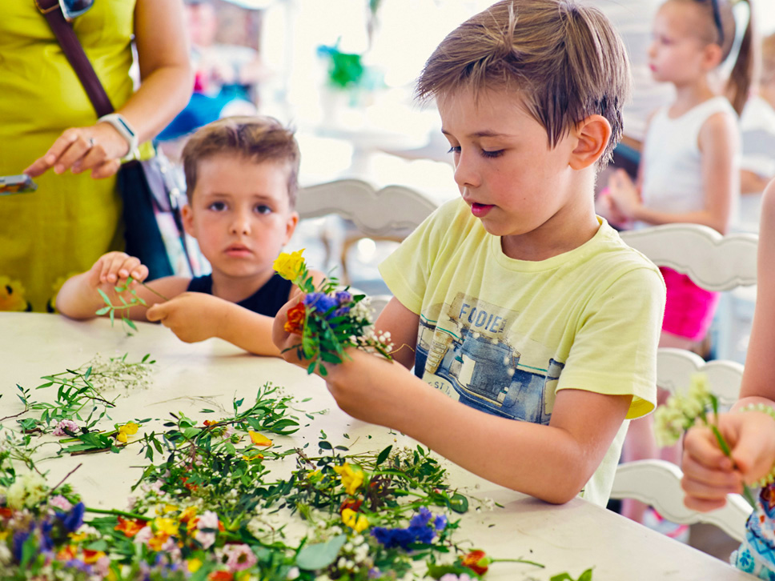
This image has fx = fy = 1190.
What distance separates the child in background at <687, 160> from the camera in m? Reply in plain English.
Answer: About 2.21m.
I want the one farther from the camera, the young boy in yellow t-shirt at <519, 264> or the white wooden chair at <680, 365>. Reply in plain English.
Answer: I'd go with the white wooden chair.
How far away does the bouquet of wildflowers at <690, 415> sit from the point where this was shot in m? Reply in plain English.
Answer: Maybe 0.81m.
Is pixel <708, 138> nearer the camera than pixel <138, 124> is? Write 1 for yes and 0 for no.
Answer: 0
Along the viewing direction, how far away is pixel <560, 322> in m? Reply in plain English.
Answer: Around 1.11m.
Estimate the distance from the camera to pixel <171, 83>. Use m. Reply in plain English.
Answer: About 1.59m.
